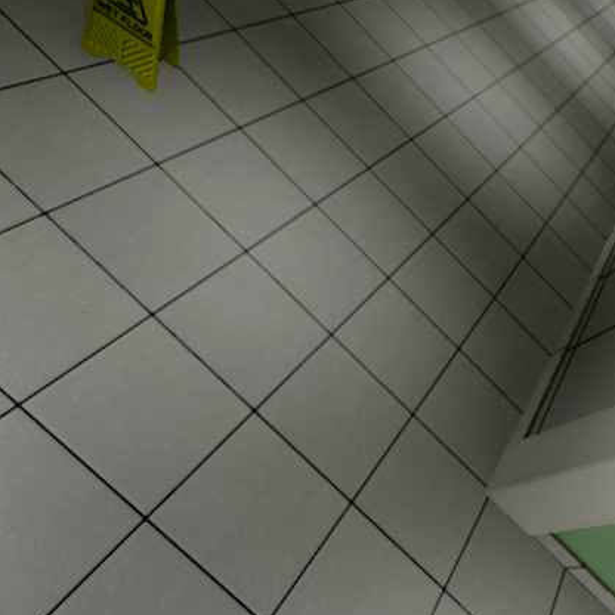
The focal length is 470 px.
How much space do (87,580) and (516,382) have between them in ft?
6.68

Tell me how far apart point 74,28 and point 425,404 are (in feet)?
7.27

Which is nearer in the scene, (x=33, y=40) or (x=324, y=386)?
(x=324, y=386)

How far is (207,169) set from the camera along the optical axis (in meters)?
2.25

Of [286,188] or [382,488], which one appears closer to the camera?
[382,488]

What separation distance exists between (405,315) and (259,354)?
79 centimetres

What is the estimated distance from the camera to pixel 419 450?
1.92 m

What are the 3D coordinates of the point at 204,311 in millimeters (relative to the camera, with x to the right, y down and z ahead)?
(-380, 29, 1882)

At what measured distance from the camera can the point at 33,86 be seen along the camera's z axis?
211 centimetres

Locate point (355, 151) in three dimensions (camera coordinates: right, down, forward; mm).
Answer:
(283, -835, 2735)

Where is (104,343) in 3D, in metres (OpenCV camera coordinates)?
(-0.67, 0.14, 1.68)

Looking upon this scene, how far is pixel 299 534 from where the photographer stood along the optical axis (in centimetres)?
157

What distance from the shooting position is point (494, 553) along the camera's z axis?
179 cm

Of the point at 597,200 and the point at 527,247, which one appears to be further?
the point at 597,200

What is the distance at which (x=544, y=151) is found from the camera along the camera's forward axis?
12.2ft

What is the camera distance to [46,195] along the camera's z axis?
189cm

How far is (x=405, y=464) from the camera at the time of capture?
1.86 metres

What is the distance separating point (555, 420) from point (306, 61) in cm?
240

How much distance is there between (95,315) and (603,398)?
6.45 ft

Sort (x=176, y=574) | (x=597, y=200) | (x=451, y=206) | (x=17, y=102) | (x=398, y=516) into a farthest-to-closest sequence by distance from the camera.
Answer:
(x=597, y=200), (x=451, y=206), (x=17, y=102), (x=398, y=516), (x=176, y=574)

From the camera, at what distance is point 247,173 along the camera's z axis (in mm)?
2329

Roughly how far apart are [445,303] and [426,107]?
1546 millimetres

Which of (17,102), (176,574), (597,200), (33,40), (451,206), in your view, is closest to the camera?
(176,574)
